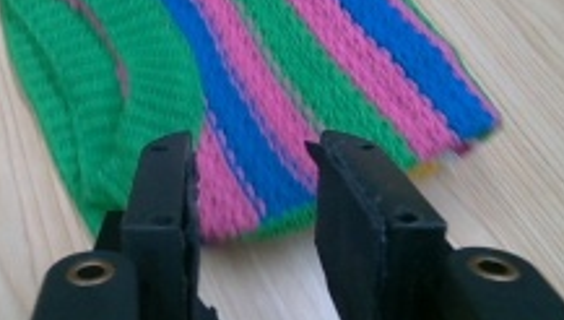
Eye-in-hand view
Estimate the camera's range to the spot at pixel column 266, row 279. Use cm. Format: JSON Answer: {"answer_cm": 16.7}
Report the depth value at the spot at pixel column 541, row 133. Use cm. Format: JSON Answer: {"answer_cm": 22.1}
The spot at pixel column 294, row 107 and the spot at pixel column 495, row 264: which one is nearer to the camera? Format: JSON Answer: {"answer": "spot at pixel column 495, row 264"}
